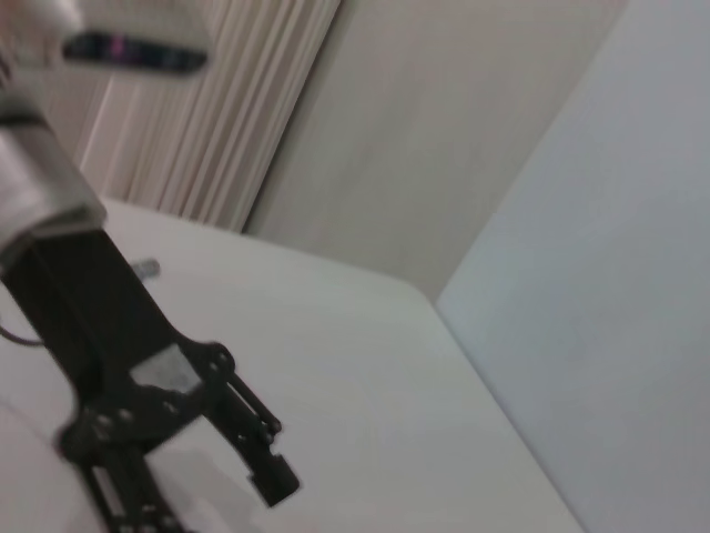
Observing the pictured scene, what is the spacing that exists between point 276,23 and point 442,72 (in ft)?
2.463

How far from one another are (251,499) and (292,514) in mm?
26

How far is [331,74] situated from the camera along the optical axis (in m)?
1.853

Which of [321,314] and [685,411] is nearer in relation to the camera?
[685,411]

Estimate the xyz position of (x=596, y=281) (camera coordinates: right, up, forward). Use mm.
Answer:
(205, -12, 593)

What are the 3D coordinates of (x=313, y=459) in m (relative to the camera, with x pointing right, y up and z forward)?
(-0.032, -0.126, 0.443)

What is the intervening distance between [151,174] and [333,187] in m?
0.599

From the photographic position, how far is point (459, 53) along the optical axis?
1241 millimetres

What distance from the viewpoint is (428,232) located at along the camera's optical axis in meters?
1.201

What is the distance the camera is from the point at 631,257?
56.7 cm

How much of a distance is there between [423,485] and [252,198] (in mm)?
1749

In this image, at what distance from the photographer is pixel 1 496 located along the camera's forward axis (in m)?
0.322

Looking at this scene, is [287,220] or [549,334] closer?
[549,334]

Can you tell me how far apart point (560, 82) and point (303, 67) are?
113.6 centimetres

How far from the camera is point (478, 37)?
1.189 meters

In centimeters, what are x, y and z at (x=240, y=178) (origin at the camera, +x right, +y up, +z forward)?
(-37.9, 27.8, 208.5)

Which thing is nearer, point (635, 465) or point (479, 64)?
point (635, 465)

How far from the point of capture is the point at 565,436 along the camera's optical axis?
1.917 ft

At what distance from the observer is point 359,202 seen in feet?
4.888

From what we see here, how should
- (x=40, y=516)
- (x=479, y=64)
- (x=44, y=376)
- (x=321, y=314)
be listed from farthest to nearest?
(x=479, y=64)
(x=321, y=314)
(x=44, y=376)
(x=40, y=516)

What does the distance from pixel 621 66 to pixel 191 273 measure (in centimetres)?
44.1

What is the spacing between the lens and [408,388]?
1.876ft

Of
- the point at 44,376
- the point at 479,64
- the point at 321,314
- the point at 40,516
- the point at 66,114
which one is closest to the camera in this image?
the point at 40,516
